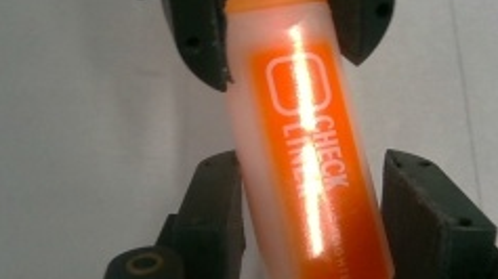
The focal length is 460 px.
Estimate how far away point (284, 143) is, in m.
0.08
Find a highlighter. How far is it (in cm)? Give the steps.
Location: (299, 149)
Edges: (241, 168), (358, 141)
Span in the image = √((358 - 241)² + (168 - 141)²) = 120 px
Actual span ≈ 2.1 cm
Depth = focal length · actual span / span in the image = 460 · 2.1 / 120 = 8.1 cm
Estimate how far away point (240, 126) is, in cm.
7.9
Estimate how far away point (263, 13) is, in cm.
7.9
